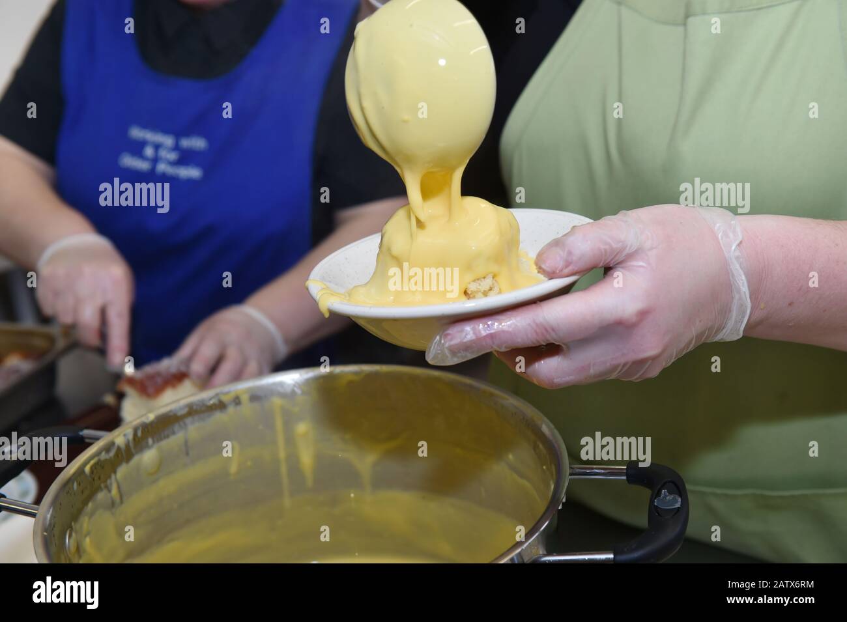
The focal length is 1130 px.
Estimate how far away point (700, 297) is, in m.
0.63
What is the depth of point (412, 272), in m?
0.65
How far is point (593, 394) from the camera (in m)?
0.78
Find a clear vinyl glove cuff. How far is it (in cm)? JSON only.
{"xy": [734, 266], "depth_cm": 63.9}
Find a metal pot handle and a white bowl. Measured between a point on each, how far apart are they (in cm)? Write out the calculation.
Metal pot handle: at (657, 514), depth: about 57.5 cm
White bowl: at (435, 314), depth: about 56.2 cm
Gap across the image: about 15.2 cm
Depth gap = 57.5 - 56.2 = 1.3 cm
Total distance = sqrt(gap across the image^2 + depth gap^2) = sqrt(15.2^2 + 1.3^2) = 15.3 cm
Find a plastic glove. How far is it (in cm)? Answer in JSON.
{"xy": [623, 307], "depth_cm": 60.7}
